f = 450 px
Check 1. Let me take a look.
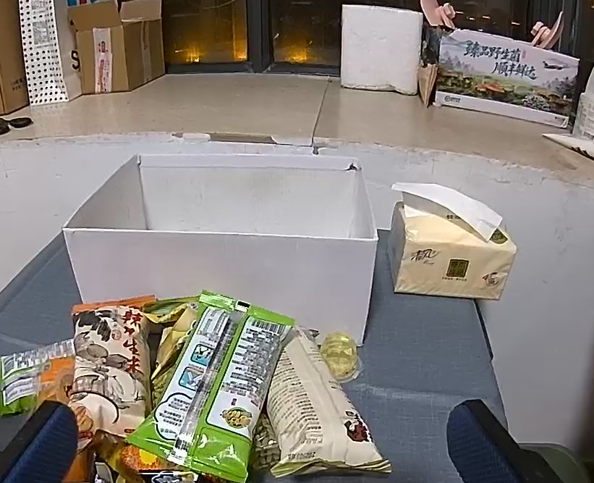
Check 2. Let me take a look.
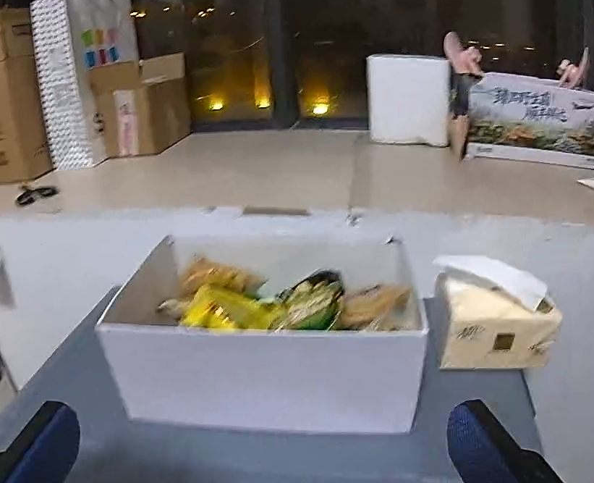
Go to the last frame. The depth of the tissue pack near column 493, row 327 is 42.9 cm.
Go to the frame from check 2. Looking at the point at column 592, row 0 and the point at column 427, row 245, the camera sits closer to the point at column 427, row 245.
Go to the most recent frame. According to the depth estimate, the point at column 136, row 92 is 85.6 cm from the camera.
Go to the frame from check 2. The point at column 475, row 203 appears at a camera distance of 57.9 cm.
